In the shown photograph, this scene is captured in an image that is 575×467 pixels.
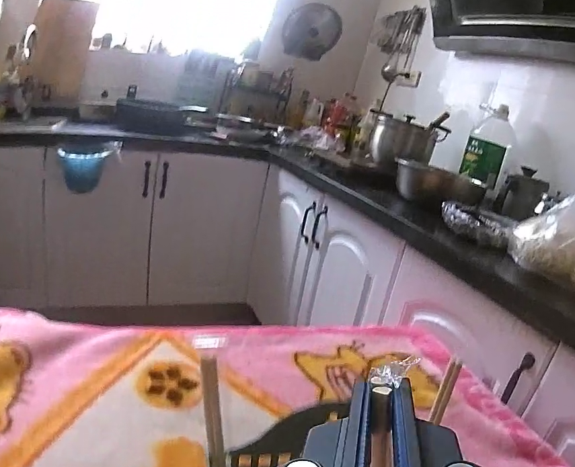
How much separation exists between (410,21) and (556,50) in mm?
907

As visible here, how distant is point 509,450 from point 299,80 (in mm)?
1906

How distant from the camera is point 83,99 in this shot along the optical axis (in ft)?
5.50

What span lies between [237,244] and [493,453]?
4.228 feet

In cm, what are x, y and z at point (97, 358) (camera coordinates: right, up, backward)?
(-26.0, -15.2, -49.6)

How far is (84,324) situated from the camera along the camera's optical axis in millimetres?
1391

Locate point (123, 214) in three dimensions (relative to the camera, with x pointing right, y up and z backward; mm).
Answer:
(-584, 83, -1390)

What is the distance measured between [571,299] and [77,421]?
2.280ft

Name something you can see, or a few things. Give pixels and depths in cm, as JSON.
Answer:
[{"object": "dark slotted basket", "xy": [280, 437], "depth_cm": 25.7}, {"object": "pink cartoon blanket", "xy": [43, 437], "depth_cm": 34.8}]

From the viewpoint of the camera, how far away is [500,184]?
3.631 ft

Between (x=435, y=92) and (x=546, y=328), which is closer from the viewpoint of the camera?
(x=546, y=328)

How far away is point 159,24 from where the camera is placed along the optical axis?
68.59 inches

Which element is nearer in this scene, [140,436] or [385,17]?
[140,436]

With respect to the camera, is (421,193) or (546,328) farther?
(421,193)

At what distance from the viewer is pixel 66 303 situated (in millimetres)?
1414

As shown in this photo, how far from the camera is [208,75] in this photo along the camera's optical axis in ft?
6.08

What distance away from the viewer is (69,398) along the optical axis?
414 millimetres

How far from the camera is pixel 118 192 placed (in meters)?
1.36
